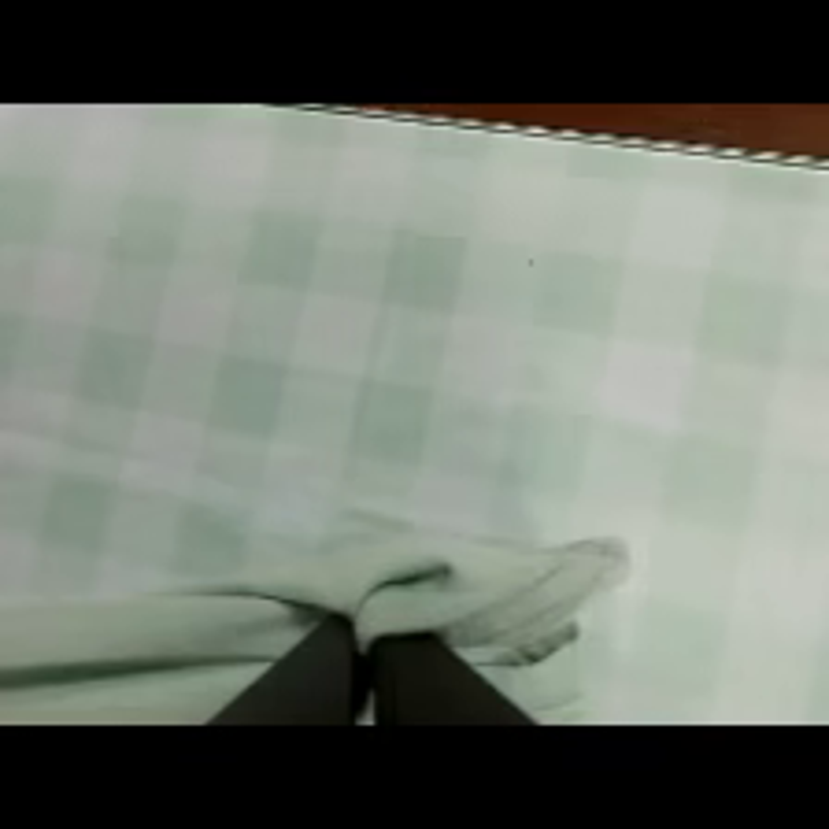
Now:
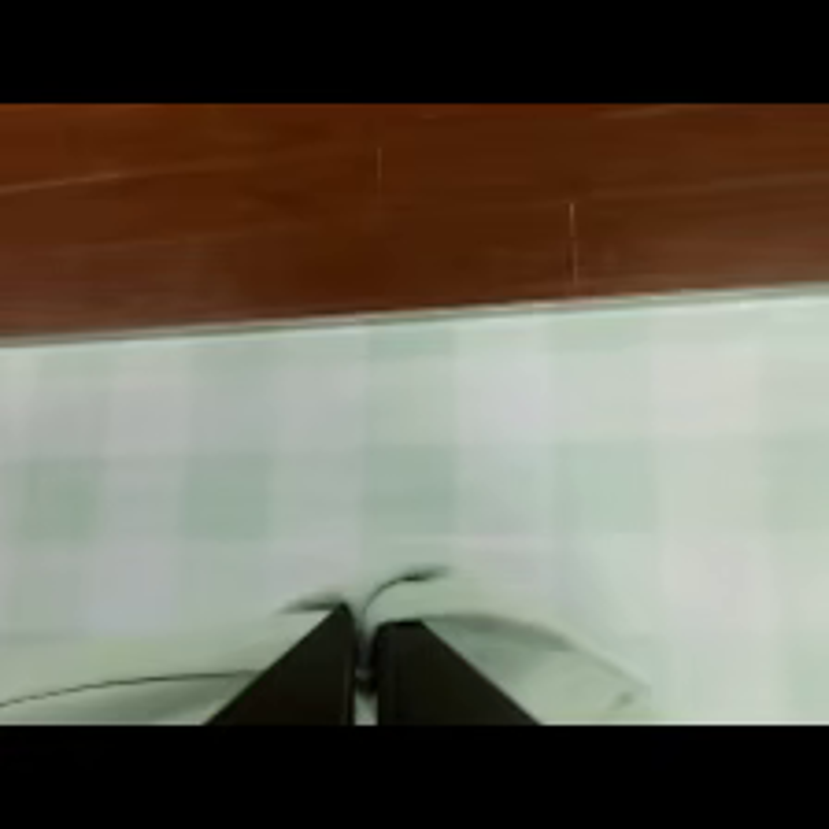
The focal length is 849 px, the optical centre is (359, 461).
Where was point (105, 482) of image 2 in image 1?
[291, 239]
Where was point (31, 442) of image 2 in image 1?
[231, 194]
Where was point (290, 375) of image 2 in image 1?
[460, 171]
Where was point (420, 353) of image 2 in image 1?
[574, 170]
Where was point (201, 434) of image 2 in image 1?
[377, 211]
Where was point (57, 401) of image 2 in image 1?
[256, 162]
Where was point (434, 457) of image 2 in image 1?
[572, 260]
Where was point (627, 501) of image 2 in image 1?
[724, 321]
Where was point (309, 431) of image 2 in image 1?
[469, 222]
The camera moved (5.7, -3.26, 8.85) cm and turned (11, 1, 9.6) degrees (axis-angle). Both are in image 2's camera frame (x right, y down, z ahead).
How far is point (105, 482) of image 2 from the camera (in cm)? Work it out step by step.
Match in image 1: (291, 239)
Lens distortion: small
Corrected for the turn = (291, 239) rotated by (-11, -1, -9.6) degrees = (257, 421)
Disparity in x = 257 - 105 = 152 px
Pixels from centre = 257 - 359 = -102 px
Depth = (focal length * move right - pixels from centre * move ahead) / disparity = (849 * 5.7 - (-102) * 8.85) / 152 = (4839.3 - (-902.7)) / 152 = 5742 / 152 = 37.8 cm
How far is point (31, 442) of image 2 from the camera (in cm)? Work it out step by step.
Match in image 1: (231, 194)
Lens distortion: small
Corrected for the turn = (231, 194) rotated by (-11, -1, -9.6) degrees = (193, 389)
Disparity in x = 193 - 31 = 162 px
Pixels from centre = 193 - 359 = -166 px
Depth = (focal length * move right - pixels from centre * move ahead) / disparity = (849 * 5.7 - (-166) * 8.85) / 162 = (4839.3 - (-1469.1)) / 162 = 6308.4 / 162 = 38.9 cm
